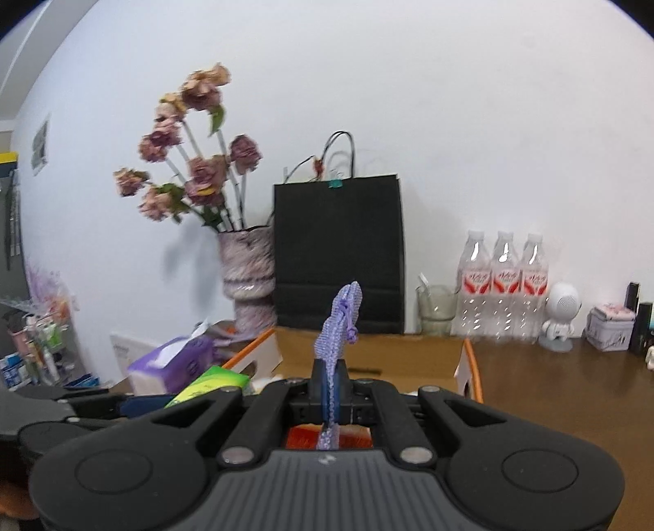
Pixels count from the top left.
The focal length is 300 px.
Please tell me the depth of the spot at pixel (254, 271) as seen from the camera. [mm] 629 mm
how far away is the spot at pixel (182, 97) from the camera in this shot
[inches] 13.9 in
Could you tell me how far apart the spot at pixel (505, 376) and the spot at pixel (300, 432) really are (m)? 0.370 m
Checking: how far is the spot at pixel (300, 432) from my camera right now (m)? 0.273 m
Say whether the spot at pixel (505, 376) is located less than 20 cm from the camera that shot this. nope
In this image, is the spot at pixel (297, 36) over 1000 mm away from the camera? nope
